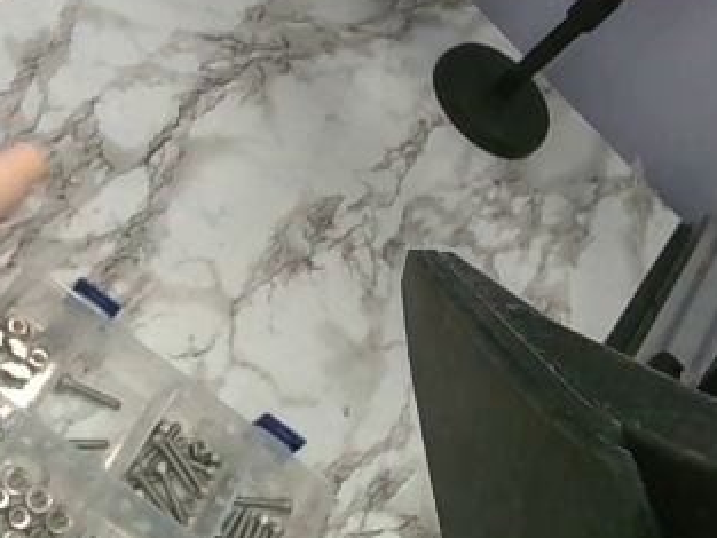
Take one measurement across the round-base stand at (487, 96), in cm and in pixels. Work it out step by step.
Physical size ~ 10.7 cm
Edge pixels: (444, 54), (537, 146)
Apparent size = sqrt((537 - 444)**2 + (146 - 54)**2) = 131 px
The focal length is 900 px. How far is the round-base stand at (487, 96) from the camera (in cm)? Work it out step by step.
Distance = focal length * physical size / apparent size = 900 * 10.7 / 131 = 73.5 cm
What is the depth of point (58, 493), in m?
0.43
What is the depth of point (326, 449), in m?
0.51
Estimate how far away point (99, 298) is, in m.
0.46
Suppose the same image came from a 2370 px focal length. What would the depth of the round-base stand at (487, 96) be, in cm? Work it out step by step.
Distance = focal length * physical size / apparent size = 2370 * 10.7 / 131 = 193.6 cm
